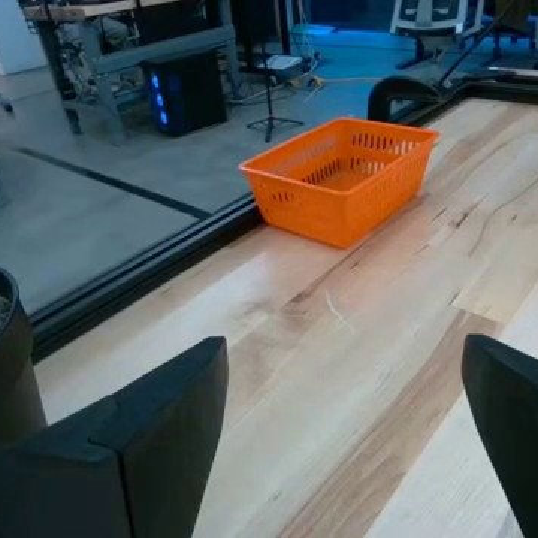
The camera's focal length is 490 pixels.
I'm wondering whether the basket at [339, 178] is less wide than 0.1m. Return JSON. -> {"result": false}
